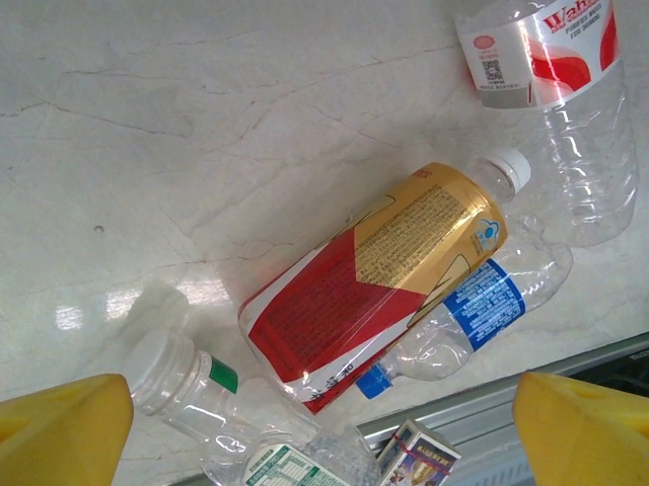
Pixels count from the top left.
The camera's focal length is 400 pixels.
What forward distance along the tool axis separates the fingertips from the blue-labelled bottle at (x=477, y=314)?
Around 12.4 centimeters forward.
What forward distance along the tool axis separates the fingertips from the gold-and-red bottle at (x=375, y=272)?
Around 9.7 centimeters forward.
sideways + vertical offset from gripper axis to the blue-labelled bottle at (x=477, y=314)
Move 9.3 centimeters right and 6.8 centimeters down.
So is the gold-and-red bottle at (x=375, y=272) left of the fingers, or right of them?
Right, judging by the image.
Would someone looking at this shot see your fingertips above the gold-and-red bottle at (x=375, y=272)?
No.
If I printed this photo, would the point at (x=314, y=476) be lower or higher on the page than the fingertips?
The point at (x=314, y=476) is lower in the photo.
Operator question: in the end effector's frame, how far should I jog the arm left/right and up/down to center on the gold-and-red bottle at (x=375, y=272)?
Move 2.7 centimeters right and 2.3 centimeters down.
